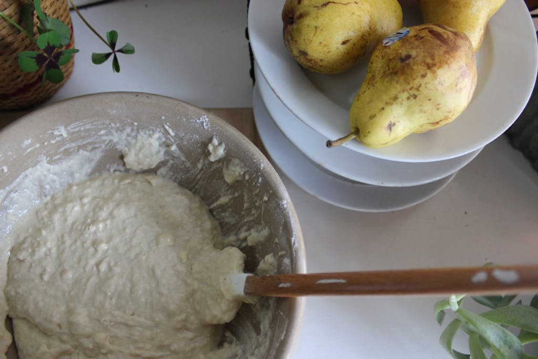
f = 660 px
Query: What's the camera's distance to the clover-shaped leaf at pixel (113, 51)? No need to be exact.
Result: 570 mm
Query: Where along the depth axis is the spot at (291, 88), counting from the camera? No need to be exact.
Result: 501 mm
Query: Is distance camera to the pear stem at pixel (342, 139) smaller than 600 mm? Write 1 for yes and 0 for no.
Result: 1
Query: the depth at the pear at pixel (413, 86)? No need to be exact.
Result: 457 mm
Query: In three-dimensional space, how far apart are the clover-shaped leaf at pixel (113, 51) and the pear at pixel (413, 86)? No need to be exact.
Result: 264 mm
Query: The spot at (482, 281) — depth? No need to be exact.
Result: 340 mm
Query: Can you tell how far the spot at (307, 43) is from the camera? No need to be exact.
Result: 484 mm
